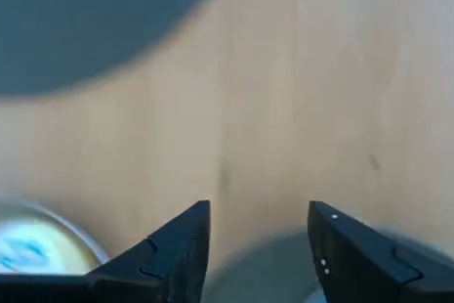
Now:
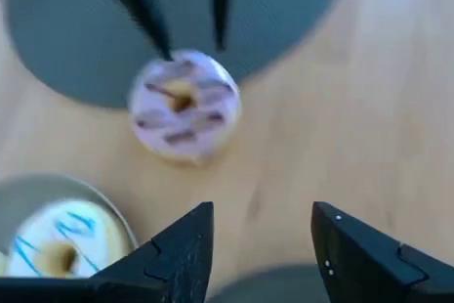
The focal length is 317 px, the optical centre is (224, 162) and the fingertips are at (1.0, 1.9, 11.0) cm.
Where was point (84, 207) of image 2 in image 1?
[29, 230]
